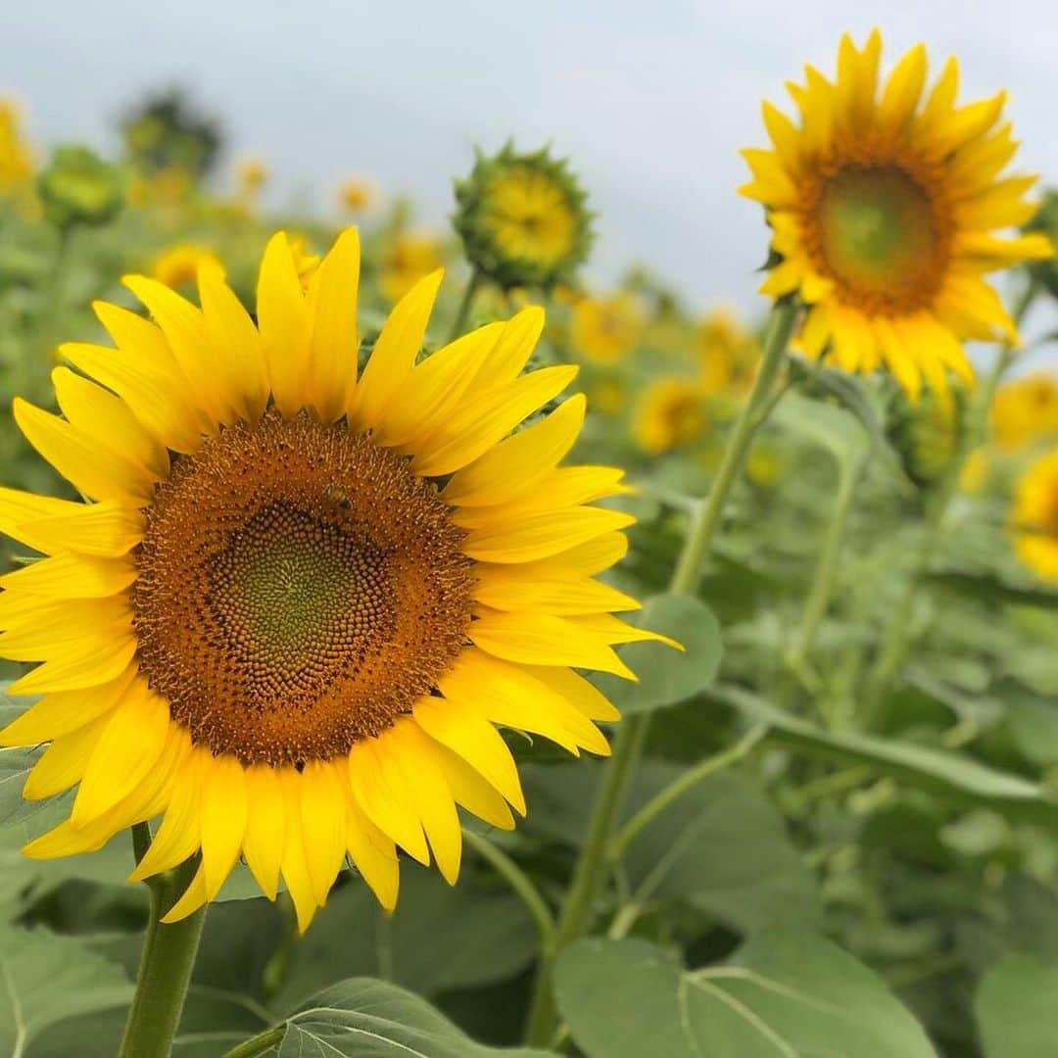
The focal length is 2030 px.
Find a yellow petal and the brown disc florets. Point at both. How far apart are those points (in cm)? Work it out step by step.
Yellow petal: pixel (333, 327), depth ≈ 74.2 cm
Brown disc florets: pixel (298, 590), depth ≈ 78.5 cm
Gap in the image plane ≈ 9.9 cm
Depth gap = 78.5 − 74.2 = 4.3 cm
Straight-line distance = √(gap in the image plane² + depth gap²) = √(9.9² + 4.3²) = 10.8 cm
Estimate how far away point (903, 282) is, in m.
1.001
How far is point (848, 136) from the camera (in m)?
0.991
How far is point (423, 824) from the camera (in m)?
0.736
